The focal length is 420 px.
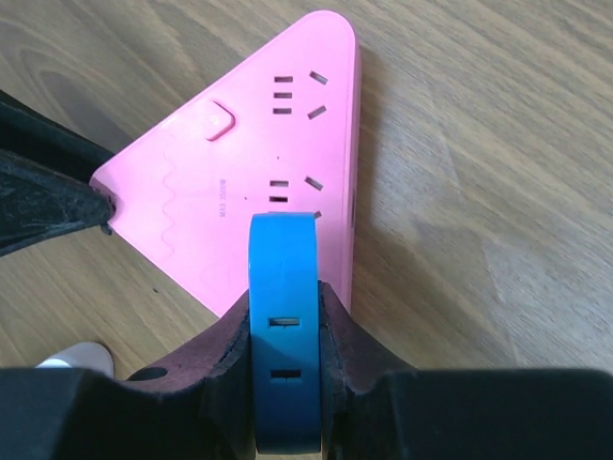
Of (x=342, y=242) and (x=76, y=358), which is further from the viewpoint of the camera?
(x=76, y=358)

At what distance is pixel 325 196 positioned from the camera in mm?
168

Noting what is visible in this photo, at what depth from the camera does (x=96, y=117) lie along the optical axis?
0.815 feet

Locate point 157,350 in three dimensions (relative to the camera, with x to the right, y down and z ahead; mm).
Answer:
(-84, 68, 237)

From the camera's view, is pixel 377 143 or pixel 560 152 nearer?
pixel 560 152

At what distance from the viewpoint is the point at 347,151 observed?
166 millimetres

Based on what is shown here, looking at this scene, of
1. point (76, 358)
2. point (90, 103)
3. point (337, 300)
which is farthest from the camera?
point (90, 103)

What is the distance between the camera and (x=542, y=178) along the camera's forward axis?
0.553 ft

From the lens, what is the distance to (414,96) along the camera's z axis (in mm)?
185

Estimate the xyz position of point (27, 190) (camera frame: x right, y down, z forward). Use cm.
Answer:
(-10.7, -1.5, 16.1)

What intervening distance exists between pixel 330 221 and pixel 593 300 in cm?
10.7

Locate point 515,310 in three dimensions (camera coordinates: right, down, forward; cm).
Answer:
(8.6, 3.3, 17.3)

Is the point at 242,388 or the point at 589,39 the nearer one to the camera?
the point at 242,388

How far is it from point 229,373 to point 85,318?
0.729 feet

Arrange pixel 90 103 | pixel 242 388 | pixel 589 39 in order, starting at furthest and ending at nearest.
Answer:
pixel 90 103 → pixel 589 39 → pixel 242 388

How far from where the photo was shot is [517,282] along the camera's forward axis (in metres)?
0.173

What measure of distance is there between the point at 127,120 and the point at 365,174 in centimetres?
14.2

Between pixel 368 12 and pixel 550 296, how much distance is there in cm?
14.5

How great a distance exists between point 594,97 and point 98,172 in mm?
204

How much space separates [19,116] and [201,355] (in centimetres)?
15.9

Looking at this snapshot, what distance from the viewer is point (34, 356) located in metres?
0.273

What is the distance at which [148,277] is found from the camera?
238 mm

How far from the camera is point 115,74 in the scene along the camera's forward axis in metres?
0.243
